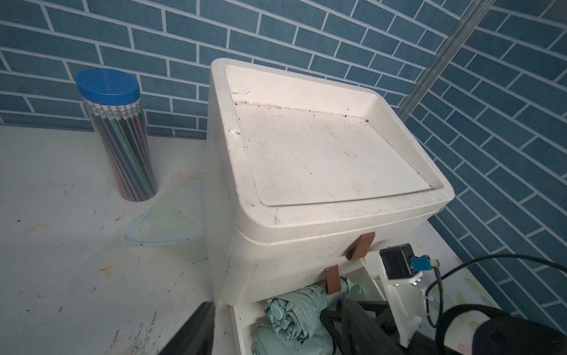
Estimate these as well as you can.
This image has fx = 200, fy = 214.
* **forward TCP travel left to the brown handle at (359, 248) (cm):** 10.0
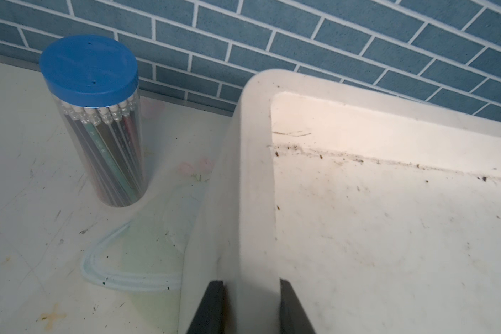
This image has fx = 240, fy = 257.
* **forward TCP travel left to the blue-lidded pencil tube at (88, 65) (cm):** 13.6
